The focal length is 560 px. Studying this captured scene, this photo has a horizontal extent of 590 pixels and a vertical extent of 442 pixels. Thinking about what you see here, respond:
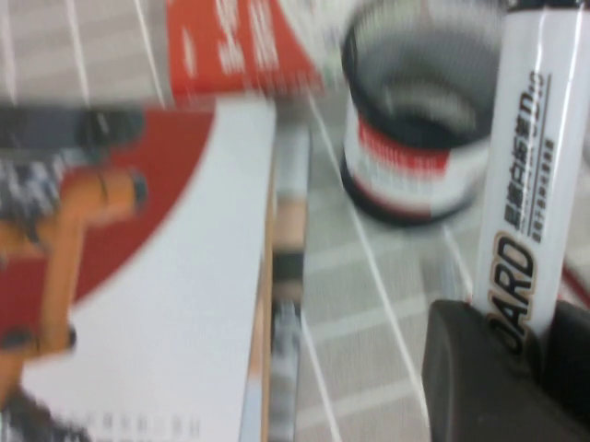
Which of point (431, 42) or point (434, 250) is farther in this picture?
point (434, 250)

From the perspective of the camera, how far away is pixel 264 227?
0.331 m

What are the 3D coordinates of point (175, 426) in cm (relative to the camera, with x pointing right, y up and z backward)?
(-5.7, -9.9, -28.0)

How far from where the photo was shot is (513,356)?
97 mm

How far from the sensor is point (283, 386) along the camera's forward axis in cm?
30.1

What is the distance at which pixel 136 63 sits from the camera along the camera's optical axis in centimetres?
41.4

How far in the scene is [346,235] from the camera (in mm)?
345

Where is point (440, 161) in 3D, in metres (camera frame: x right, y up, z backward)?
(0.073, 0.032, -0.269)

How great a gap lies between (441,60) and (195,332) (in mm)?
196

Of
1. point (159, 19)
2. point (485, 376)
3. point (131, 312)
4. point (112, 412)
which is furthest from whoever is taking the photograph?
point (159, 19)

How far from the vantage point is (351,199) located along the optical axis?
1.140 feet

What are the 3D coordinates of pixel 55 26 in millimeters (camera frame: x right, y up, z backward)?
(-180, 157, -435)

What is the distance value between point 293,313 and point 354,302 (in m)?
0.036

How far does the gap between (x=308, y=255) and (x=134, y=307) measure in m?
0.106

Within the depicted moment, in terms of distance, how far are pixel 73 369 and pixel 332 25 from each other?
28.2cm

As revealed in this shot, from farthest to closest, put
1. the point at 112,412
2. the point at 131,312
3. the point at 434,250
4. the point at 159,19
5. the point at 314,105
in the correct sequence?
1. the point at 159,19
2. the point at 314,105
3. the point at 434,250
4. the point at 131,312
5. the point at 112,412

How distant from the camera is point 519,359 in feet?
0.323

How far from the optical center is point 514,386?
0.087m

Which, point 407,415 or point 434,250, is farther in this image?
point 434,250

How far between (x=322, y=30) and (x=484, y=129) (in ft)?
0.597

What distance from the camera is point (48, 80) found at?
0.411 meters

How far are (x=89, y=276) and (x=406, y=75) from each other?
8.37 inches

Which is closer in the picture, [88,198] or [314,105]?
[88,198]
